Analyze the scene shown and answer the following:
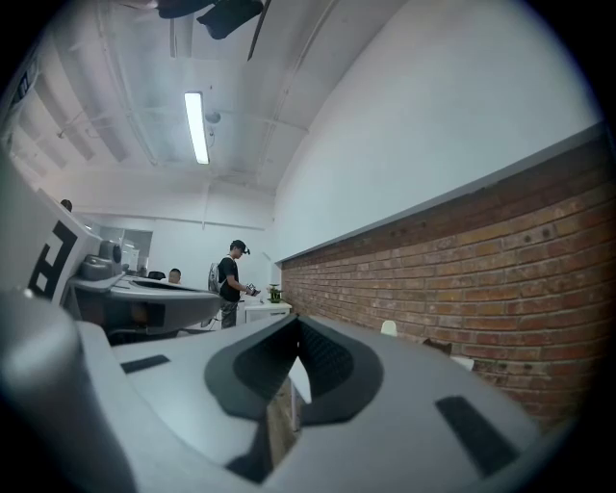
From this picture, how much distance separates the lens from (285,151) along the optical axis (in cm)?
213.6

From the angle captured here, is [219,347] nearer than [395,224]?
Yes

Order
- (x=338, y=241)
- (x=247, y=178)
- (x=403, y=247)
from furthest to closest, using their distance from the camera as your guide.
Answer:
(x=247, y=178)
(x=338, y=241)
(x=403, y=247)

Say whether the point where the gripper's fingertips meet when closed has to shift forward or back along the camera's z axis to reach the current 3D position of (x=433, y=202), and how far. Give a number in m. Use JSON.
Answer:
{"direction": "forward", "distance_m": 0.379}

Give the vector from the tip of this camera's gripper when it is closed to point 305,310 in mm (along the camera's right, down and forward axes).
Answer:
(63, 747, 1600)

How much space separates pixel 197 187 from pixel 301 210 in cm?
245.5

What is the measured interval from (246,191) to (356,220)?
2.806 meters

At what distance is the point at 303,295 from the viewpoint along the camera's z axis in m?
1.797

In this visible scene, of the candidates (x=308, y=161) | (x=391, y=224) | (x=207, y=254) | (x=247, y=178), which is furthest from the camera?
(x=247, y=178)

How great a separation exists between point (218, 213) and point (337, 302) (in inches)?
106.66

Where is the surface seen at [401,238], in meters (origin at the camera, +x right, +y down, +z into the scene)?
(0.562, -0.043, 0.714)

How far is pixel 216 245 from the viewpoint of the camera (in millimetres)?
2547

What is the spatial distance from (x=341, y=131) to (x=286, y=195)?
4.834 feet

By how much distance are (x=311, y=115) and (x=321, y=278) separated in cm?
203.4

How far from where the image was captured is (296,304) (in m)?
1.955

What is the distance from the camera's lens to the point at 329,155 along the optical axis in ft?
3.893

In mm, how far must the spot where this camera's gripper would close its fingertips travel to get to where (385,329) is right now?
555

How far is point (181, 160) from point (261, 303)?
308.2cm

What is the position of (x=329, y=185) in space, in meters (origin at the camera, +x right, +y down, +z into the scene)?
(0.244, -0.519, 1.173)

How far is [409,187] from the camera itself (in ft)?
1.774

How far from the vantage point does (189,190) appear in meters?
2.452

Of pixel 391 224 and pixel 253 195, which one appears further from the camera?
pixel 253 195

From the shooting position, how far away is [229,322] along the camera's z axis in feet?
5.196

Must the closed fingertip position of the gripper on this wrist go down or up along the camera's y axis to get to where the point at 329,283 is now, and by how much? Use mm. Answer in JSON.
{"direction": "down", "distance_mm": 300}

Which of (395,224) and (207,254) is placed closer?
(395,224)

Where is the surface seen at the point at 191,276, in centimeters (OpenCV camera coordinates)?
(-200.9, 56.4, 225.4)

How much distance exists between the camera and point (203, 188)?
8.468 feet
